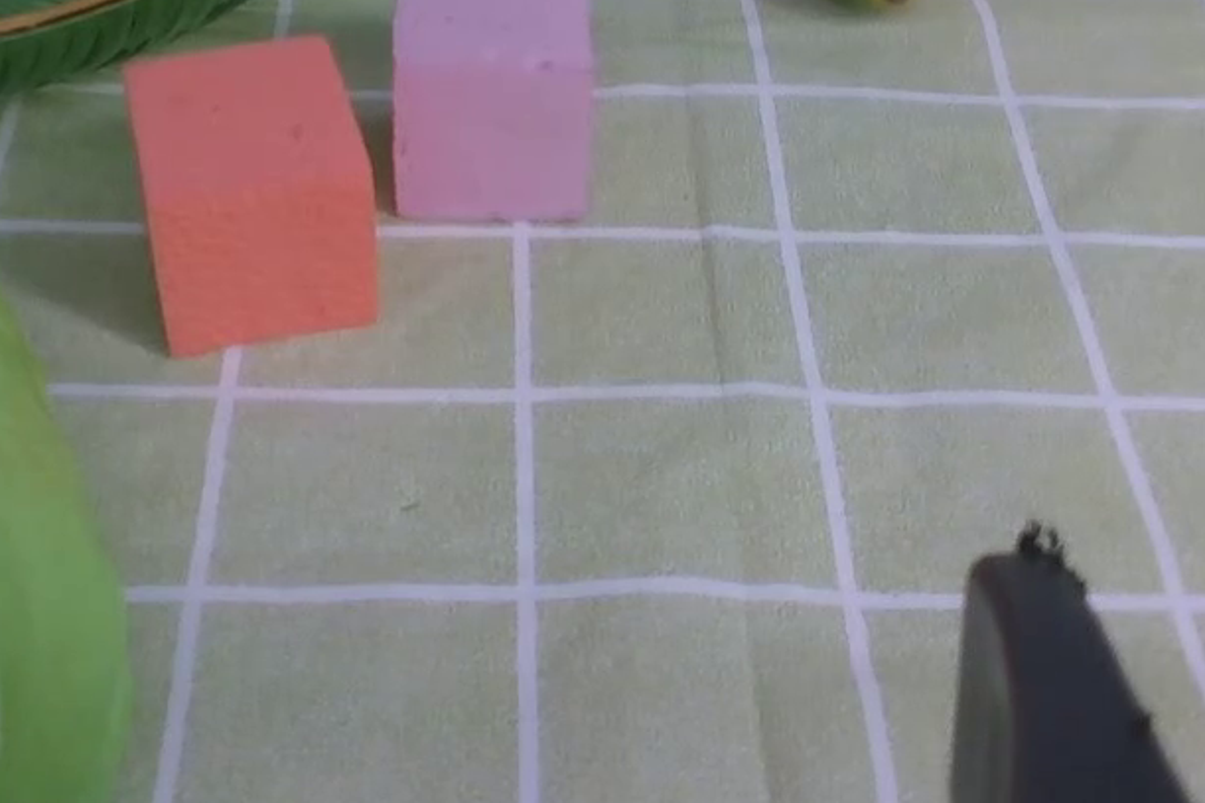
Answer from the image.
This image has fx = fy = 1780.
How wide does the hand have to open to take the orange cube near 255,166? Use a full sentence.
A gripper closing on the orange cube near 255,166 needs an opening of about 3.5 cm.
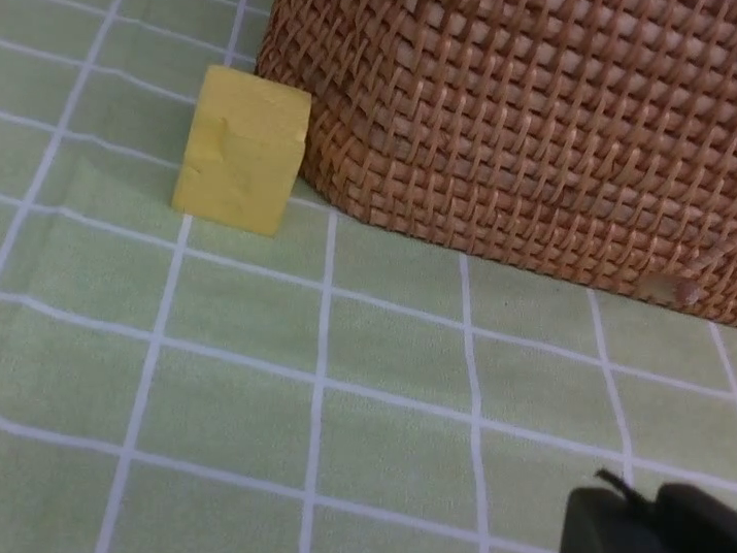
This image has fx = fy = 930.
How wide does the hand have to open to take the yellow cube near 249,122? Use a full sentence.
A gripper closing on the yellow cube near 249,122 needs an opening of about 3.3 cm.
